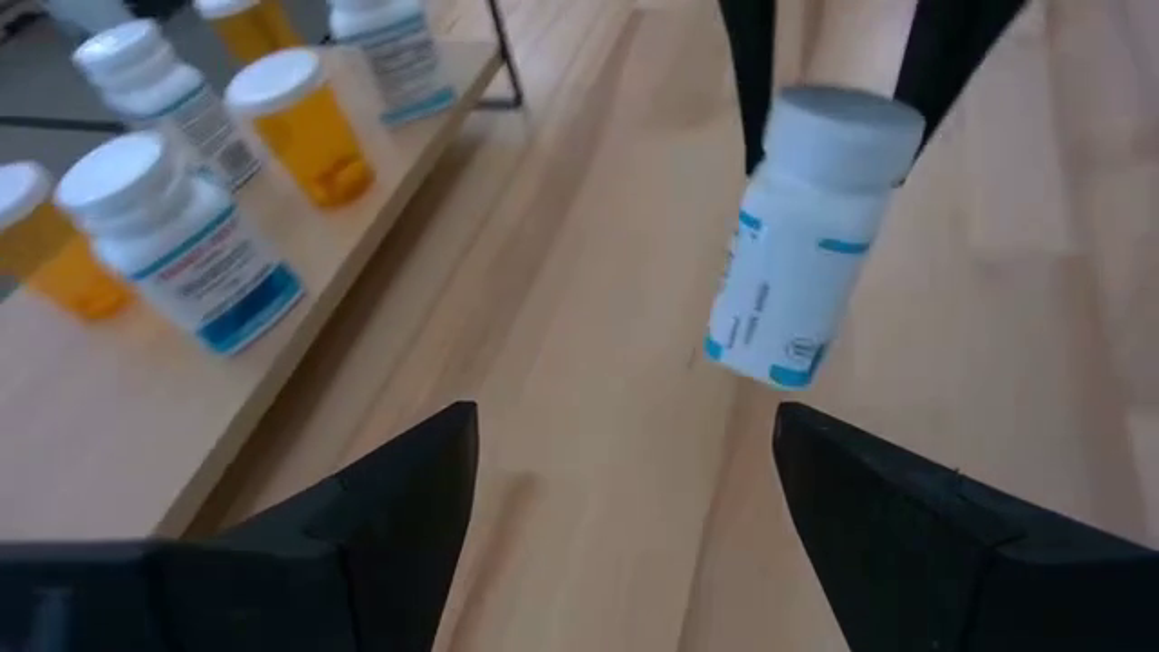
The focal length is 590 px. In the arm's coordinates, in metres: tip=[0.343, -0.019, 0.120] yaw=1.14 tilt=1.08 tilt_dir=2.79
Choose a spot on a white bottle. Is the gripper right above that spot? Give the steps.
White bottle: at (803, 236)
Spot straight below the gripper: (672, 624)
Error right in the picture ≈ 0.049 m
Error up in the picture ≈ 0.069 m
Picture right, in the arm's axes = (cos(yaw), sin(yaw)) = (cos(1.14), sin(1.14)) = (0.418, 0.909)
Picture up, in the arm's axes = (-sin(yaw), cos(yaw)) = (-0.909, 0.418)
Move = error right × picture right + error up × picture up = 0.049 × (0.418, 0.909) + 0.069 × (-0.909, 0.418) = (-0.042, 0.073) m
New position = tip + move = (0.343, -0.019) + (-0.042, 0.073) = (0.301, 0.054) m
Distance to move = √((-0.042)² + 0.073²) = 0.084 m
Lined up (within 0.02 m)? 0.084 ≥ 0.02, so no
